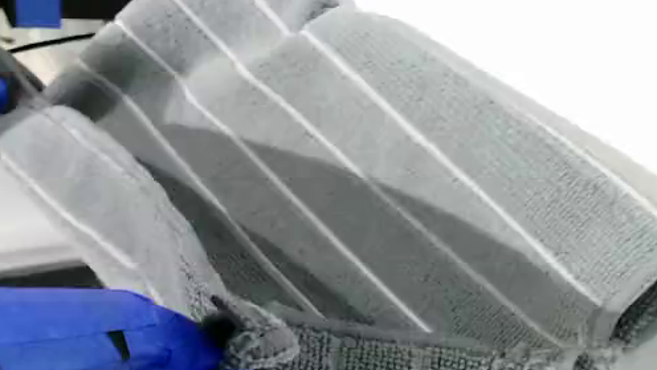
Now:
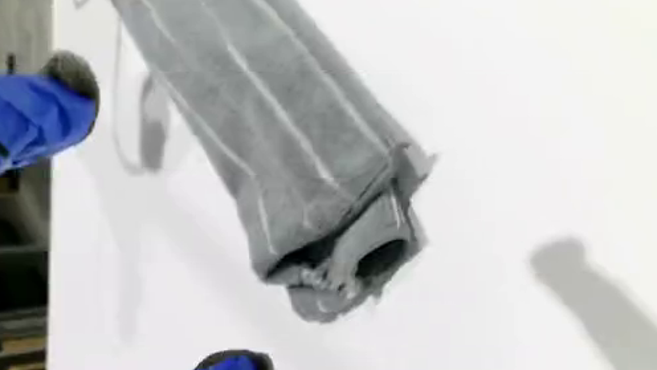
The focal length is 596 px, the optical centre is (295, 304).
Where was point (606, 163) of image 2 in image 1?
out of view
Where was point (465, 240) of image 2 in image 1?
out of view
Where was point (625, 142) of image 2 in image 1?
out of view
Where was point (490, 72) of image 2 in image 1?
out of view
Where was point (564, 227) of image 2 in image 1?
out of view
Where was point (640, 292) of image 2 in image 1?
out of view
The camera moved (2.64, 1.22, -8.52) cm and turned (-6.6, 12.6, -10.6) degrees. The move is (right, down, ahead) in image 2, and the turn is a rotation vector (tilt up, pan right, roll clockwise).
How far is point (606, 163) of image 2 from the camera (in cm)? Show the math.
Match in image 1: out of view, so can't triangulate
Estimated depth ≈ 18.7 cm
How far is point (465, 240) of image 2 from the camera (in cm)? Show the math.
Match in image 1: out of view, so can't triangulate
Estimated depth ≈ 23.2 cm
